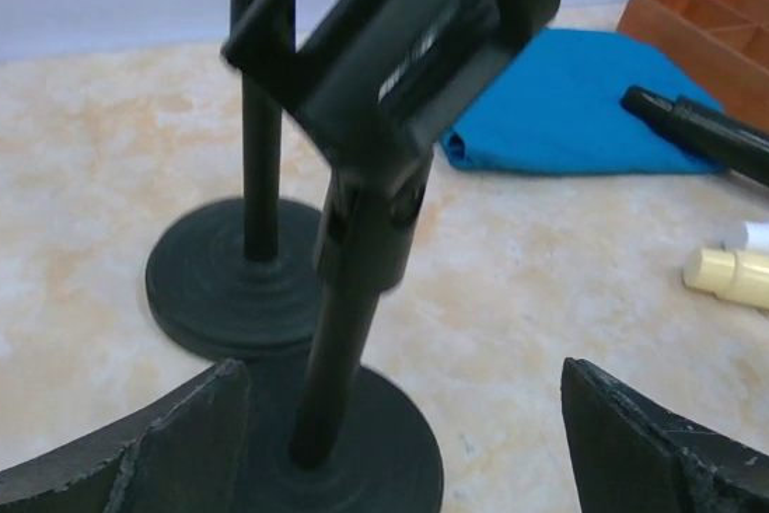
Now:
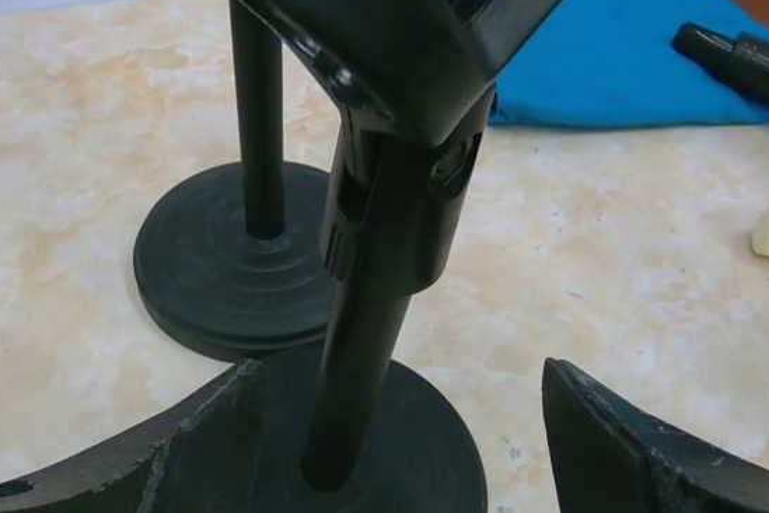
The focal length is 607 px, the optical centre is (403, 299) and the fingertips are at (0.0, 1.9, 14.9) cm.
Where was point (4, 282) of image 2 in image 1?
[31, 294]
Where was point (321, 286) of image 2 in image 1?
[308, 303]
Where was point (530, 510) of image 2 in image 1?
[481, 496]
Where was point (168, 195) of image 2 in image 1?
[177, 224]
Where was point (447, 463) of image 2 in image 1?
[410, 454]
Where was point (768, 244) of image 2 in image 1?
[695, 278]
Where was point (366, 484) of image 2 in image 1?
[341, 466]
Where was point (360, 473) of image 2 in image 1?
[337, 456]
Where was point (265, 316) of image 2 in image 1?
[260, 327]
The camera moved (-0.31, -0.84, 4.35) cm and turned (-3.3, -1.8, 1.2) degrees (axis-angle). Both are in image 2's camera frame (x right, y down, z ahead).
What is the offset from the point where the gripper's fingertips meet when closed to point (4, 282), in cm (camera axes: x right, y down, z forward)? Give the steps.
In image 1: (31, 294)
Lens distortion: small
Without the rotation = (31, 294) rotated by (3.3, 1.8, -1.2) degrees = (56, 267)
Parallax in x = 56 − 4 = 52 px
Pixels from centre = 56 − 403 = -347 px
Depth = (focal length × move right − pixels from centre × move ahead) / parallax = (607 × (-0.31) − (-347) × 4.35) / 52 = (-188.17 − (-1509.45)) / 52 = 1321.28 / 52 = 25.4 cm
Right of the camera ≈ -16.9 cm
Down from the camera ≈ -0.7 cm
From the fingertips = (right, down, depth) − fingertips = (-16.9, -0.7, 25.4) − (0.0, 1.9, 14.9) = (-16.9, -2.6, 10.5) cm
Between the fingers? no
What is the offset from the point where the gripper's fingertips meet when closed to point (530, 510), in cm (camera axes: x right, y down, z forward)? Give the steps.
In image 1: (481, 496)
Lens distortion: small
Without the rotation = (481, 496) rotated by (3.3, 1.8, -1.2) degrees = (503, 457)
Parallax in y = 457 − 510 = -53 px
Pixels from centre = 457 − 299 = 158 px
Depth = (focal length × move down − pixels from centre × move ahead) / parallax = (607 × (-0.84) − 158 × 4.35) / (-53) = (-509.88 − 687.3) / (-53) = -1197.18 / (-53) = 22.6 cm
Right of the camera = (x − centre x) × depth / focal length = (530 − 403) × 22.6 / 607 = 4.7 cm
Down from the camera = (y − centre y) × depth / focal length = (510 − 299) × 22.6 / 607 = 7.9 cm
From the fingertips = (right, down, depth) − fingertips = (4.7, 7.9, 22.6) − (0.0, 1.9, 14.9) = (4.7, 6.0, 7.7) cm
Between the fingers? no
